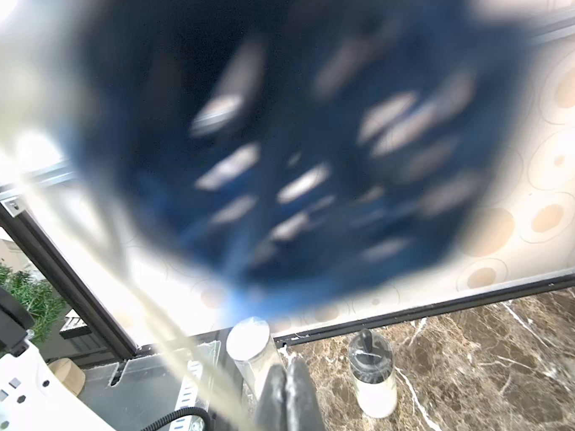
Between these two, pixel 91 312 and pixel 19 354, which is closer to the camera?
pixel 19 354

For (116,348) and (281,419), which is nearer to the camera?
(281,419)

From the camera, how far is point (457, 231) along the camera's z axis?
0.540 meters

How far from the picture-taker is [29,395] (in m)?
0.258

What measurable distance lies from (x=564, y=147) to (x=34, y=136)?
0.851 metres

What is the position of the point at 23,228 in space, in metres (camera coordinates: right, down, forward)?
(-0.458, 0.022, 0.487)

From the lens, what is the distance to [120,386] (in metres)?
0.601

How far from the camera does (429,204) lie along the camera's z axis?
0.510 meters

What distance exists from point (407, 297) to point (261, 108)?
476 millimetres

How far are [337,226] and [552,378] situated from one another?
0.377 metres

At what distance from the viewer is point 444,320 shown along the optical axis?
0.528 m

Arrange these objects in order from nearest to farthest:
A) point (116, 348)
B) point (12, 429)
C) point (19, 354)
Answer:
point (12, 429)
point (19, 354)
point (116, 348)

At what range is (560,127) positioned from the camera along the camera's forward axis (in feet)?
1.487

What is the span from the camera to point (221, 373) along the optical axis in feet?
1.825

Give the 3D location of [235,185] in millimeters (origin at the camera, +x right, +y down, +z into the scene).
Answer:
(-88, -47, 482)

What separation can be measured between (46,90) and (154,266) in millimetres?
316

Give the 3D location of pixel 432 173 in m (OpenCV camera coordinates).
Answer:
(0.247, -0.066, 0.483)

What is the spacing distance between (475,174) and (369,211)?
185 mm

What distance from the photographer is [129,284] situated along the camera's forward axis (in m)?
0.578

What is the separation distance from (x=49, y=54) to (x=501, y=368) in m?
0.789

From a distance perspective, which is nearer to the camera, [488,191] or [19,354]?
[19,354]

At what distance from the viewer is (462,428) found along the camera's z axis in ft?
1.289

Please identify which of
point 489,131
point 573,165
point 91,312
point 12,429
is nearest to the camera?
point 12,429
